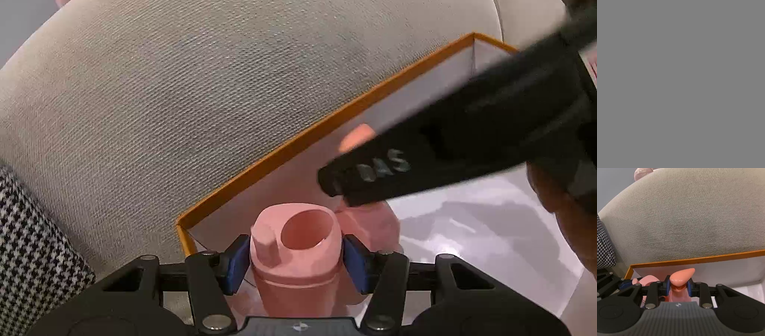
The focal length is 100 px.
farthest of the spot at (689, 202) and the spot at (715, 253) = The spot at (715, 253).
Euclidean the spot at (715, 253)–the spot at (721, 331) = 13.2 cm.
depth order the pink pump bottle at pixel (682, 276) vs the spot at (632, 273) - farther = The spot at (632, 273).
